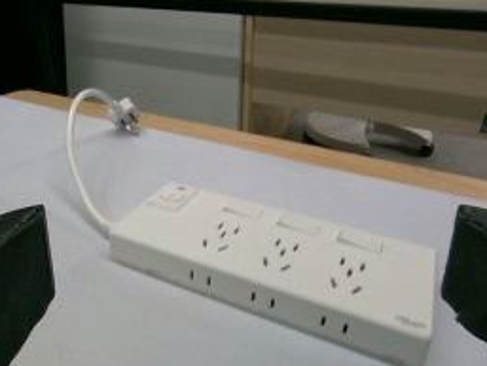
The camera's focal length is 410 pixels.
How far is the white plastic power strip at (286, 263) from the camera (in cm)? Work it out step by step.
Real span ≈ 20.8 cm
Endpoints: (133, 212), (433, 313)
Span in pixels = √((433 - 133)² + (313 - 212)²) = 317 px
Depth = focal length · real span / span in pixels = 410 · 20.8 / 317 = 26.9 cm
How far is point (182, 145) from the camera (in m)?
0.490
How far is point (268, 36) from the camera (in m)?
1.472
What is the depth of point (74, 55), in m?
1.844
